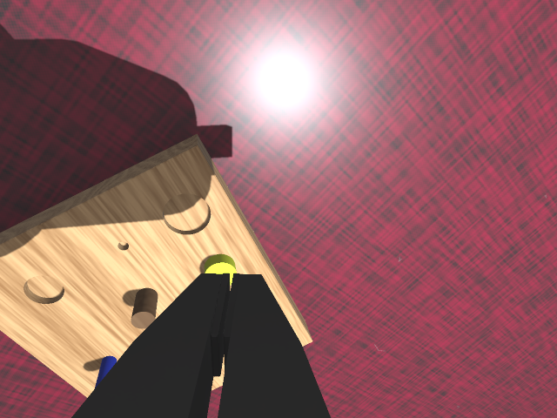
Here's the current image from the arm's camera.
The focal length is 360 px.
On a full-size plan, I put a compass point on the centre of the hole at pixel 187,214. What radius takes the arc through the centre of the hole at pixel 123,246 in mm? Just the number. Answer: 32
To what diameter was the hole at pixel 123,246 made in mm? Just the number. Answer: 5
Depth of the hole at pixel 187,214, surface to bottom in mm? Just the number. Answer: 4
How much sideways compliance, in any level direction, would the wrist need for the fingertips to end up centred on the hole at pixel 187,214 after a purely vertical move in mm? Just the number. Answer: 17
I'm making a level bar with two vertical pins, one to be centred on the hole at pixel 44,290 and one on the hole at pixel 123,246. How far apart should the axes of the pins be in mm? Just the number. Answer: 42
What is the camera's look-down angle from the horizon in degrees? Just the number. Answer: 60
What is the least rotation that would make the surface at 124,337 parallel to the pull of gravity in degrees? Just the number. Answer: 90
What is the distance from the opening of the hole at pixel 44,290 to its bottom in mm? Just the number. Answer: 4
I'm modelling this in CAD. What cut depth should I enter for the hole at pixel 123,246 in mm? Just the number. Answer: 4
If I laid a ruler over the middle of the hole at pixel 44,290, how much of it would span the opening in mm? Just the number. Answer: 16
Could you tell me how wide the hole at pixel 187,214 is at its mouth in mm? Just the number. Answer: 21
